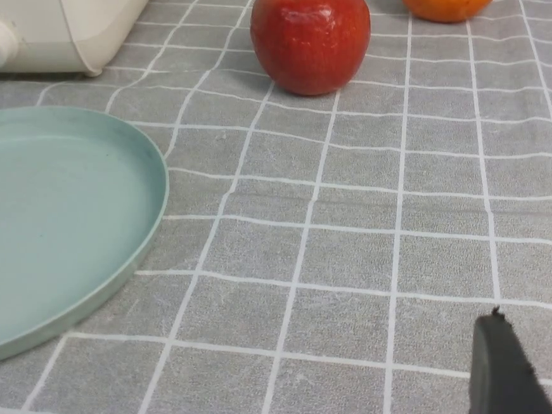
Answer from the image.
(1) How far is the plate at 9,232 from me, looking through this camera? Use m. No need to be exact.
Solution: 0.32 m
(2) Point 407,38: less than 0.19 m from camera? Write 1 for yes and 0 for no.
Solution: 0
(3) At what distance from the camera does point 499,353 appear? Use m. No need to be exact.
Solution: 0.09 m
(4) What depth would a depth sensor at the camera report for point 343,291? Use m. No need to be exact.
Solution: 0.28 m
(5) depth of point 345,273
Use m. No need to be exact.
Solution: 0.28 m
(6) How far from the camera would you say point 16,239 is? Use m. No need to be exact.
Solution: 0.32 m
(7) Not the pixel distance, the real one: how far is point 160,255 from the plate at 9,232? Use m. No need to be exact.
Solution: 0.08 m
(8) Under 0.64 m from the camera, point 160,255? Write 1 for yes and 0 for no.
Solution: 1
